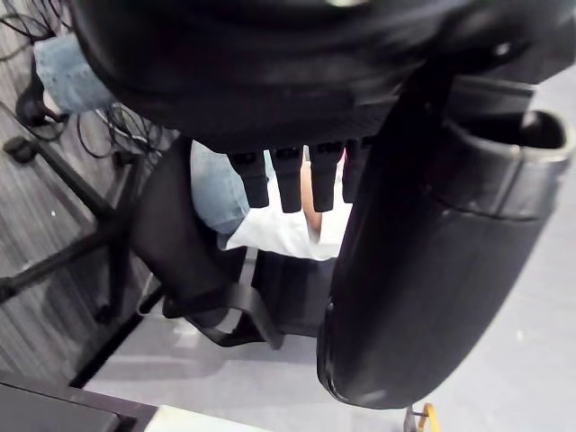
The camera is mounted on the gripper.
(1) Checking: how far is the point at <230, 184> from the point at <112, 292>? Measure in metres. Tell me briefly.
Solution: Straight-line distance, the point at <230, 184> to the point at <112, 292>: 0.532 metres.
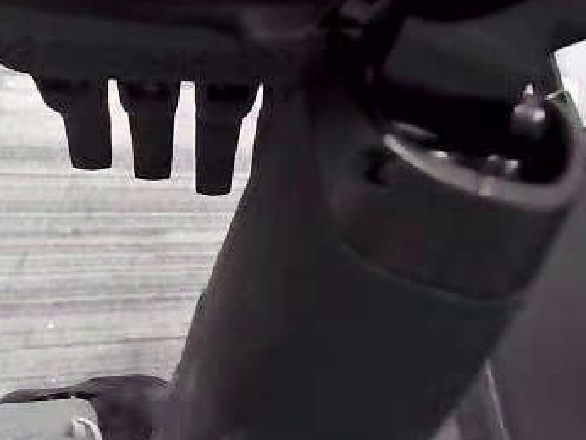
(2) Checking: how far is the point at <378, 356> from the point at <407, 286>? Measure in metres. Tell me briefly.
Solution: Straight-line distance, the point at <378, 356> to the point at <407, 286>: 0.013 metres.
